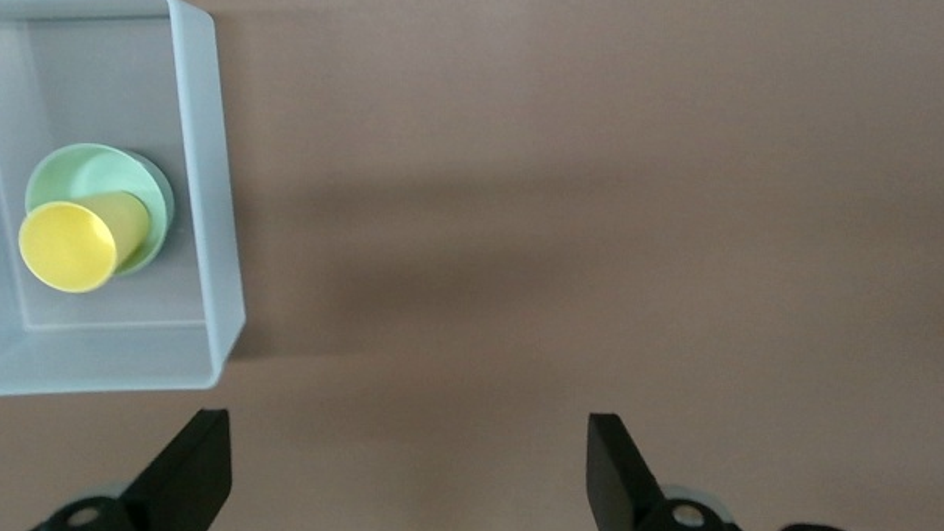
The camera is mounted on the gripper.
What's the distance from the claw tips to the cup in centimetres? Just the number. 41.1
